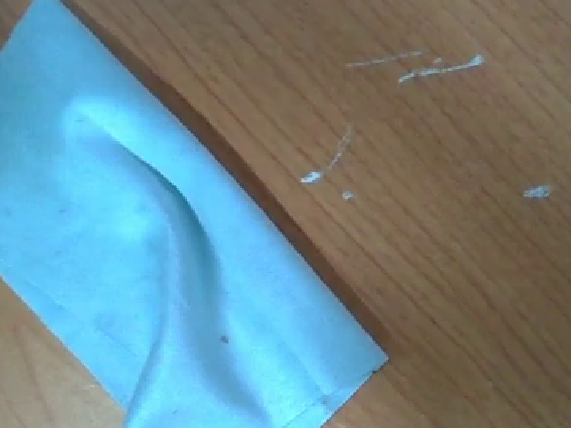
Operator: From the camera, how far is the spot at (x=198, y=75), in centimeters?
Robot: About 16.9cm.
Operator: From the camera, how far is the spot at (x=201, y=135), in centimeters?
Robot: About 16.7cm.
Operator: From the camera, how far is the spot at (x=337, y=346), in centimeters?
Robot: About 14.9cm.
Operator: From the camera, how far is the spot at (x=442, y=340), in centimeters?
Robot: About 15.1cm.
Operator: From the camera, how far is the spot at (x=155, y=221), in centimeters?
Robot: About 15.9cm.
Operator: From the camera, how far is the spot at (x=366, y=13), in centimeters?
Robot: About 16.4cm.
